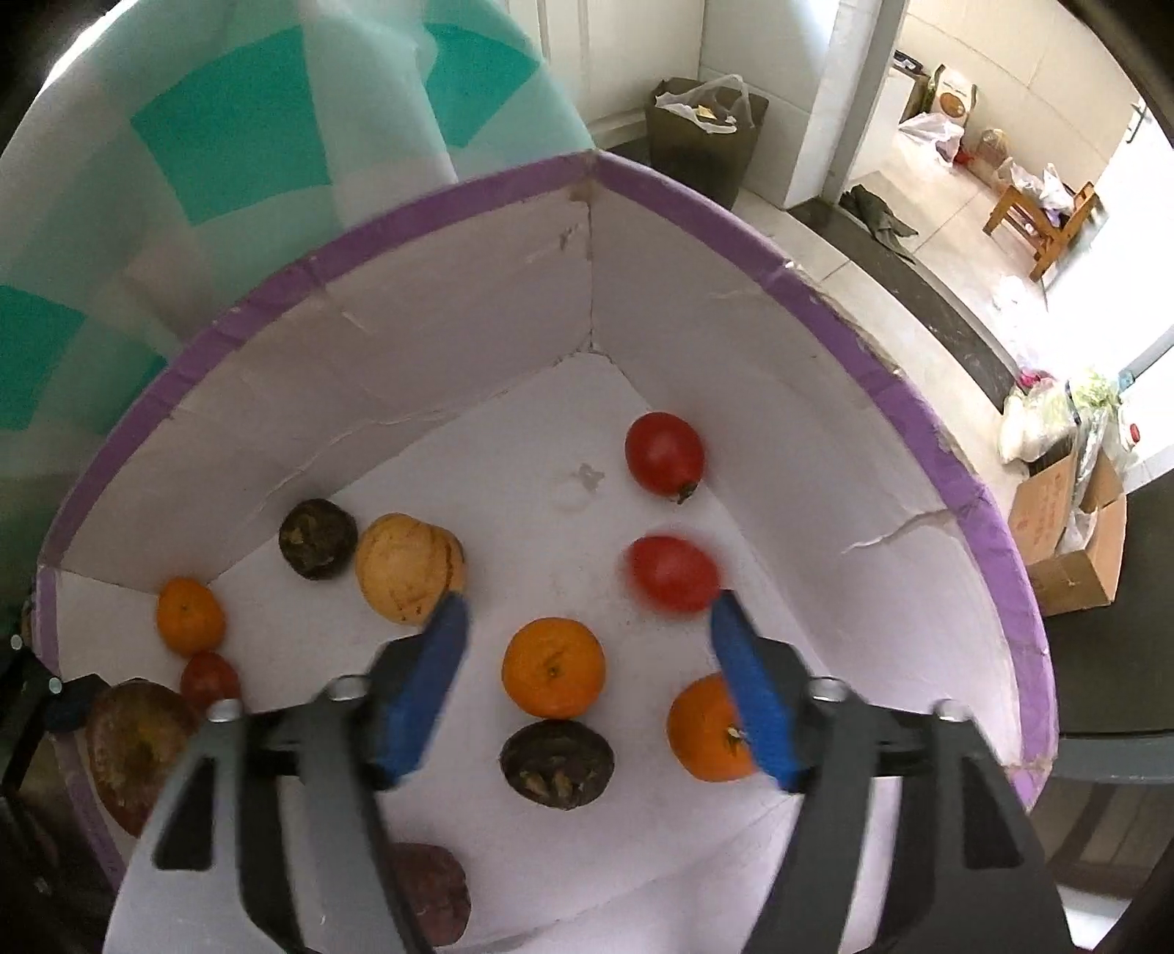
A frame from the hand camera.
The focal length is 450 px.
Measured along the camera's axes, the move that sends the orange @ (552, 667) to where the red tomato @ (662, 448) is comes to 4.3 centimetres right, 8.0 centimetres up and 3.2 centimetres forward.
Considering only the image's vertical axis, the way the dark shrivelled fruit @ (556, 763) lies from the red tomato @ (662, 448) is down.
